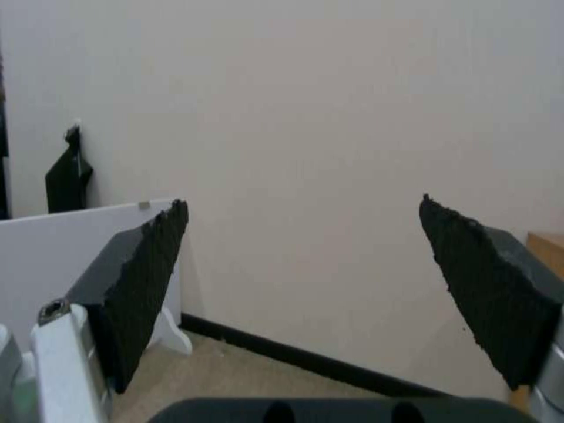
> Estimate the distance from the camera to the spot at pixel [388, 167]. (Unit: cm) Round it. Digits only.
81
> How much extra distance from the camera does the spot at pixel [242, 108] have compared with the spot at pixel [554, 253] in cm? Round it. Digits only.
37
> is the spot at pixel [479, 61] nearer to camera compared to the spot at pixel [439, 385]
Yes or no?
yes
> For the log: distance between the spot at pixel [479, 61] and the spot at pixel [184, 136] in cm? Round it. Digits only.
94
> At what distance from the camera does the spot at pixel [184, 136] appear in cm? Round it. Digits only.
108
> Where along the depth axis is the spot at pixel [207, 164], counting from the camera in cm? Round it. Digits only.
106
